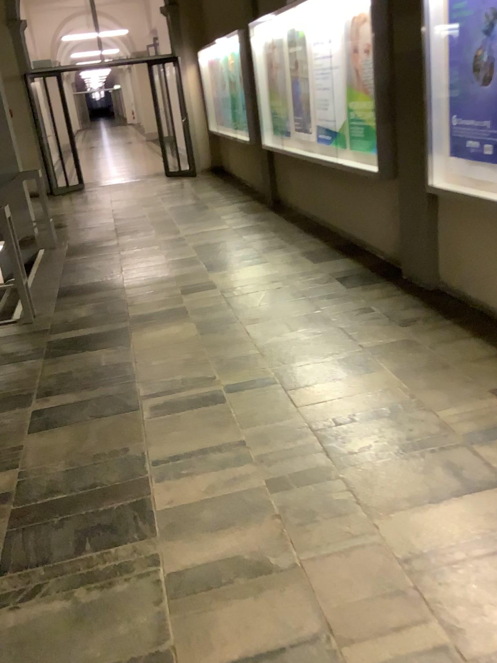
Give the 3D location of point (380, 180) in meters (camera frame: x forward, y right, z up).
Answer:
(4.93, 1.01, 1.16)

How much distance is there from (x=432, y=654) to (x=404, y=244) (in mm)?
3439

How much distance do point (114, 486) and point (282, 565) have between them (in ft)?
3.02

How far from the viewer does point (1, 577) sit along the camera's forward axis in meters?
2.33

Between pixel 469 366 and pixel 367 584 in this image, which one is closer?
pixel 367 584

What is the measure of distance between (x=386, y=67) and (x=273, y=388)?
2.55 m

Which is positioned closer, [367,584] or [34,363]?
[367,584]

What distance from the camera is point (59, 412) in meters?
3.52

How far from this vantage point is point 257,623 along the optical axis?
1962 millimetres

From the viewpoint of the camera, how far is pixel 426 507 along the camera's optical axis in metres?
2.38

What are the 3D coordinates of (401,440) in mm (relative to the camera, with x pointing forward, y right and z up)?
(2838, 675, -478)

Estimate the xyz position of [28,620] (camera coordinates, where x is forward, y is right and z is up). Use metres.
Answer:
(2.11, -0.71, -0.93)

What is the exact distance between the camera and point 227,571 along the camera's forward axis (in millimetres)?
2194

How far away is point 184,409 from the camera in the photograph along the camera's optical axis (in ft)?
11.1

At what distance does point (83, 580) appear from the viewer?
2.26 meters

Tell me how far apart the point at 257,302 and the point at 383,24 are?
2.15m

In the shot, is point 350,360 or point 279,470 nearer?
point 279,470

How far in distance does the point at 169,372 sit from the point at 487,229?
209 cm

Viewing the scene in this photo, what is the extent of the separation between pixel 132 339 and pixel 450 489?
8.47ft

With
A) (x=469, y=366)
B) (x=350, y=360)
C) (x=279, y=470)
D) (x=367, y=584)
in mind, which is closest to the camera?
(x=367, y=584)

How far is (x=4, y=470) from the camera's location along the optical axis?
302 cm

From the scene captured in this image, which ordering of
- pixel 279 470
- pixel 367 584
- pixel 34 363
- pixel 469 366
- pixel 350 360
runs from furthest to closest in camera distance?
pixel 34 363 → pixel 350 360 → pixel 469 366 → pixel 279 470 → pixel 367 584

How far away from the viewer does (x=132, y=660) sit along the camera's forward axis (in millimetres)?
1894
